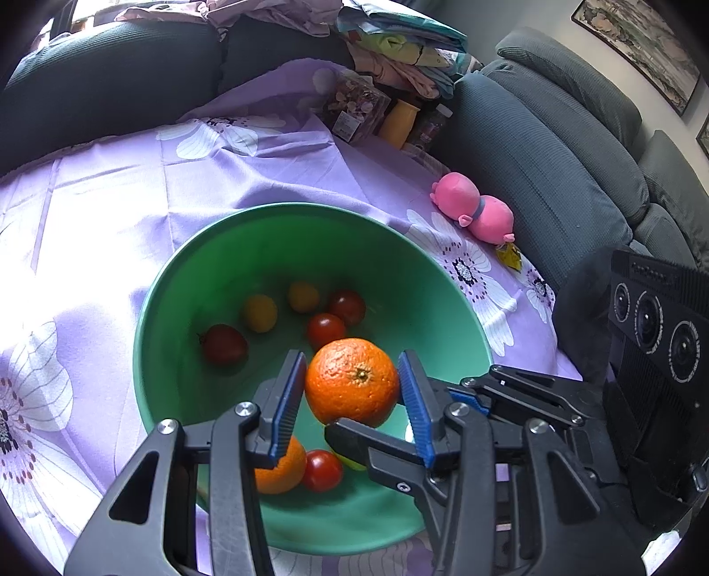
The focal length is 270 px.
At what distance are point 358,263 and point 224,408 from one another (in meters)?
0.144

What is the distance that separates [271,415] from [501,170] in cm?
65.8

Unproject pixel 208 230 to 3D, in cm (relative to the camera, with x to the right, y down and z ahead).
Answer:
(-8.1, -3.3, 13.3)

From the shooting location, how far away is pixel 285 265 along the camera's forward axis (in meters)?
0.197

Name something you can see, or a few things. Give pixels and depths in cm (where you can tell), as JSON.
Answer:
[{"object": "purple flowered cloth", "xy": [110, 200]}, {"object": "grey sofa", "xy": [532, 146], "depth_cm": 49.4}, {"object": "pink toy", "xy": [474, 213], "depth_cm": 44.3}, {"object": "red cherry tomato", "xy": [321, 470], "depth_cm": 13.1}, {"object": "green bowl", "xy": [221, 266], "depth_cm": 15.6}, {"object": "orange", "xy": [352, 381], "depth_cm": 10.1}]

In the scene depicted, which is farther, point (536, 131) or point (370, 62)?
point (536, 131)

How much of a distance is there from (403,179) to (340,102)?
0.626 ft

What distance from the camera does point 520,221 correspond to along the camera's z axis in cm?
51.9

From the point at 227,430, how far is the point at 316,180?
325 millimetres

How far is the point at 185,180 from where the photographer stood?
238mm

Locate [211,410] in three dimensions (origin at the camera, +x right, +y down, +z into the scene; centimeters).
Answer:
(-9.0, 7.5, 14.0)

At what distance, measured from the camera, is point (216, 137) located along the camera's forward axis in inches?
10.99

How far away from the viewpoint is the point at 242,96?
0.348 meters

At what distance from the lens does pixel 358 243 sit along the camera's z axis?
0.201 m

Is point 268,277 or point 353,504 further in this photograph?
point 268,277

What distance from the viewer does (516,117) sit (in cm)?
51.1

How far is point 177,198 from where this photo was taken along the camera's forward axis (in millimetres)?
220

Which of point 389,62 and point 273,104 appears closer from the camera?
point 273,104
